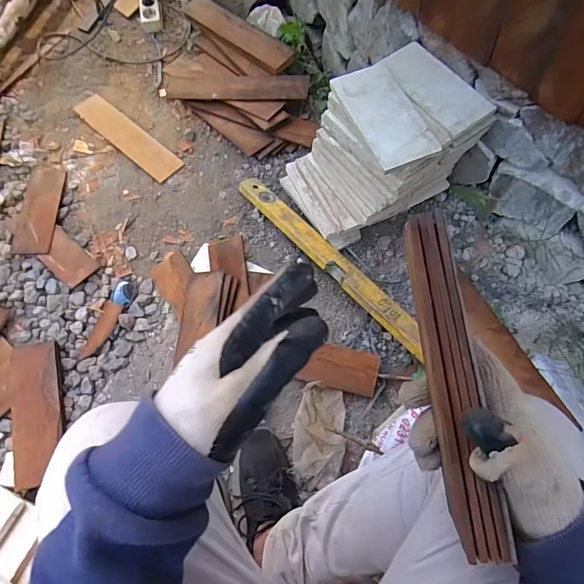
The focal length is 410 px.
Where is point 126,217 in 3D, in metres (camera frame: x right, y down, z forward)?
(-0.388, -0.174, 0.960)

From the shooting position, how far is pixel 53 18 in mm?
1270

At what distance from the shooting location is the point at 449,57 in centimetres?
72.8

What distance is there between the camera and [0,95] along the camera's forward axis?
3.656ft

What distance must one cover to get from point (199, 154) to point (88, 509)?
94.0 cm

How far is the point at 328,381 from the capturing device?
2.452 feet

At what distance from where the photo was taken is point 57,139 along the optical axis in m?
1.050

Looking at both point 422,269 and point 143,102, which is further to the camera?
point 143,102

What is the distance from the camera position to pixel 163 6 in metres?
1.268

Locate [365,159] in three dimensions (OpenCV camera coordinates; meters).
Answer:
(0.129, -0.232, 0.720)

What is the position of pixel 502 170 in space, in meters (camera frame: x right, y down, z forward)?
(0.398, -0.230, 0.777)

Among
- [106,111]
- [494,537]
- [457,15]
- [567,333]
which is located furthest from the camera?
[106,111]

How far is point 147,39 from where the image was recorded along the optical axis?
4.029ft

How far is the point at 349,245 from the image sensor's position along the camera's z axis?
871 millimetres

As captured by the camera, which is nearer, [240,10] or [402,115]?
[402,115]

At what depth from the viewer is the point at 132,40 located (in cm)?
122.6

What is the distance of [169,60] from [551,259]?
1105 millimetres

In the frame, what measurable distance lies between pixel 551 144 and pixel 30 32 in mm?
1448

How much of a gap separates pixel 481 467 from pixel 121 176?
99.8cm

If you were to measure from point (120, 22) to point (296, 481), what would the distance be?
137.8 cm

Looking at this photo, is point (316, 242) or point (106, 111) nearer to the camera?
point (316, 242)

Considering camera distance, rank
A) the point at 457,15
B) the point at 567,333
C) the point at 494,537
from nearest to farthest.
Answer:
1. the point at 494,537
2. the point at 457,15
3. the point at 567,333

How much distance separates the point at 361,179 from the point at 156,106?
66.7cm
